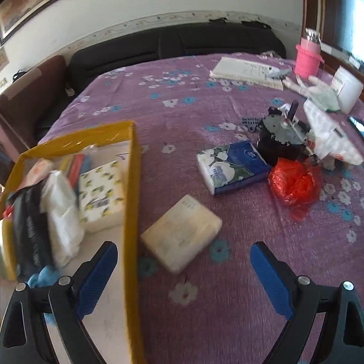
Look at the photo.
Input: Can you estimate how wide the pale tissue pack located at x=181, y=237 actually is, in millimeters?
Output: 64 mm
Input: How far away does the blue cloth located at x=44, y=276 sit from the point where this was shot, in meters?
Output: 0.112 m
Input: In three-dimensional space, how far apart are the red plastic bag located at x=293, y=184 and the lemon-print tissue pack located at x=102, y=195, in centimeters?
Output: 19.9 cm
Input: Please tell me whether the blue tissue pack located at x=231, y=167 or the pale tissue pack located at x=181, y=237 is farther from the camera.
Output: the blue tissue pack
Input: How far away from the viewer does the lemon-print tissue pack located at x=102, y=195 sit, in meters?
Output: 0.170 m
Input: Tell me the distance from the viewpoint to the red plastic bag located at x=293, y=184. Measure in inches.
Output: 6.2 in
